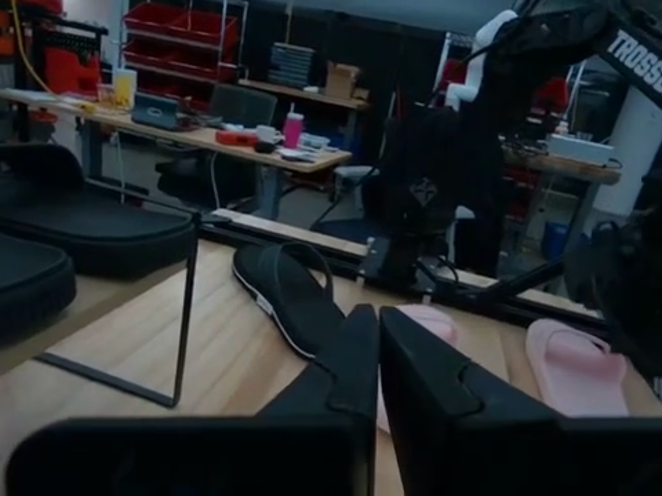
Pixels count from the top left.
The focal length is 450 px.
what is distance of point (x=94, y=367) to the camera
Give it in millimeters.

434 millimetres

What's the camera depth reading for point (x=133, y=113)? Give it in millimeters.

2365 millimetres

Say the depth of point (x=305, y=299). Give it in millimeters.

595 millimetres

does point (x=479, y=391) sit closer to the lens than point (x=195, y=152) does
Answer yes or no.

Yes

distance from camera to point (x=447, y=150)? Give it in millimeters.

606 millimetres

Could you tell me how far apart point (x=133, y=113) and point (x=94, y=367) really are? Give it in millimeters.

2253 millimetres

